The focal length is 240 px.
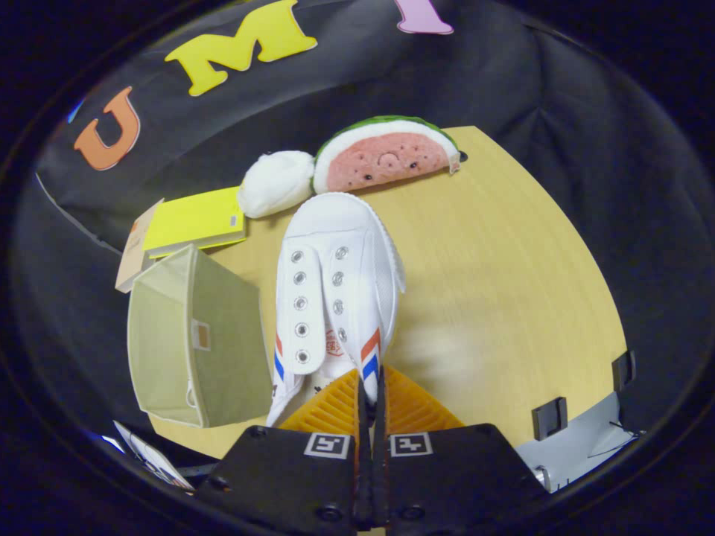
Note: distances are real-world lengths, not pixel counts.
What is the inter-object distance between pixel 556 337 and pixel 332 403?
23.7 cm

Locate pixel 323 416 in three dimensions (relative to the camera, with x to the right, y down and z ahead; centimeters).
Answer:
(-1.6, 7.5, 8.5)

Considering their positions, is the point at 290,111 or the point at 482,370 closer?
the point at 482,370

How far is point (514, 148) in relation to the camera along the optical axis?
467 mm

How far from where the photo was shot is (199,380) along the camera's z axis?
0.14 m

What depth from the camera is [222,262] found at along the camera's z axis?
0.36 metres

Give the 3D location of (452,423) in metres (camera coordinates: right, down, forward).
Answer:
(0.037, 0.072, 0.071)

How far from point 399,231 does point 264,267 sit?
0.648 feet

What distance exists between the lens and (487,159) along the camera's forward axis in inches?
13.23

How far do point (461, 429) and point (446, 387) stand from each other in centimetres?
15.8

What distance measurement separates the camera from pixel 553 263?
21.8 cm

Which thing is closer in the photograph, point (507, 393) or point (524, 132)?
point (507, 393)

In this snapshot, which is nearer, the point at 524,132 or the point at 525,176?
the point at 525,176

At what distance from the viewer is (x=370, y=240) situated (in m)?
0.13

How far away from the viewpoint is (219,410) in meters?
0.14

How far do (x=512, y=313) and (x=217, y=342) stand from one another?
0.987 ft

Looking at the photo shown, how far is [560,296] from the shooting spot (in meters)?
0.20
